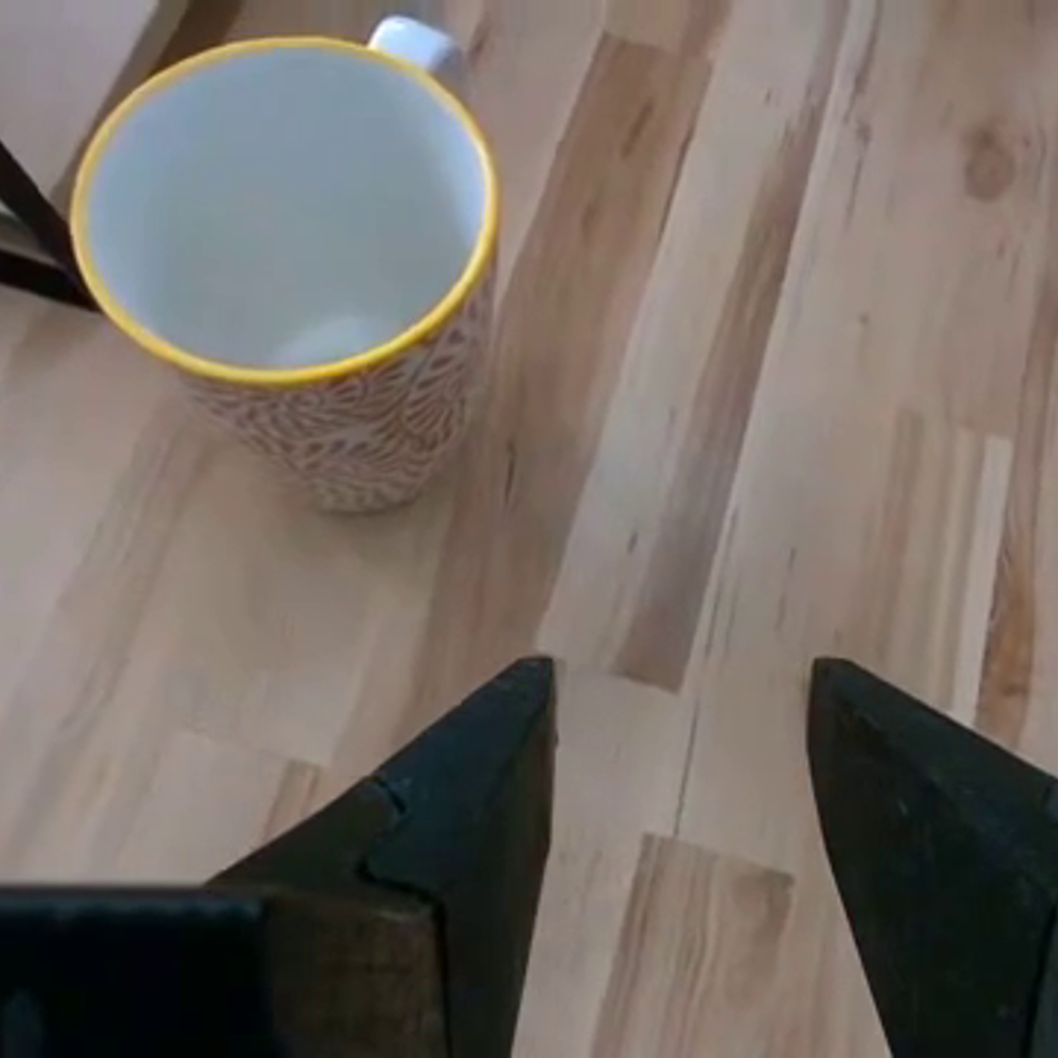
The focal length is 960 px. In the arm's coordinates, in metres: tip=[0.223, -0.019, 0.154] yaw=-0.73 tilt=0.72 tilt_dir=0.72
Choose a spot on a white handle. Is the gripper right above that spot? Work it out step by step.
White handle: at (442, 57)
Where the gripper would land: (587, 817)
Error right in the image: about -0.043 m
Error up in the image: about 0.165 m
Image right, in the arm's axes = (cos(yaw), sin(yaw)) = (cos(-0.73), sin(-0.73)) = (0.745, -0.667)
Image up, in the arm's axes = (-sin(yaw), cos(yaw)) = (0.667, 0.745)
Move = error right * image right + error up * image up = -0.043 * (0.745, -0.667) + 0.165 * (0.667, 0.745) = (0.078, 0.152) m
New position = tip + move = (0.223, -0.019) + (0.078, 0.152) = (0.301, 0.133) m
Length of the move = sqrt(0.078^2 + 0.152^2) = 0.171 m
Lined up (within 0.02 m)? 0.171 >= 0.02, so no
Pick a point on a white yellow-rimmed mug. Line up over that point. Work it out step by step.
White yellow-rimmed mug: at (286, 192)
Where the gripper would land: (587, 817)
Error right in the image: about -0.082 m
Error up in the image: about 0.145 m
Image right, in the arm's axes = (cos(yaw), sin(yaw)) = (cos(-0.73), sin(-0.73)) = (0.745, -0.667)
Image up, in the arm's axes = (-sin(yaw), cos(yaw)) = (0.667, 0.745)
Move = error right * image right + error up * image up = -0.082 * (0.745, -0.667) + 0.145 * (0.667, 0.745) = (0.036, 0.163) m
New position = tip + move = (0.223, -0.019) + (0.036, 0.163) = (0.259, 0.144) m
Length of the move = sqrt(0.036^2 + 0.163^2) = 0.167 m
Lined up to begin with (within 0.02 m)? 0.167 >= 0.02, so no
